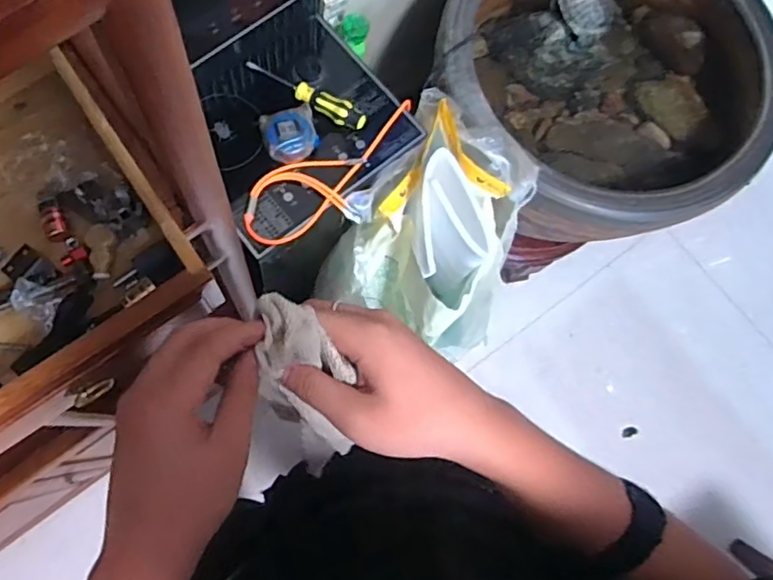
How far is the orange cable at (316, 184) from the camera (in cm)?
86.7
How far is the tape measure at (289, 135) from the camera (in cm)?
85.7
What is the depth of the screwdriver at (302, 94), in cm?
88.3
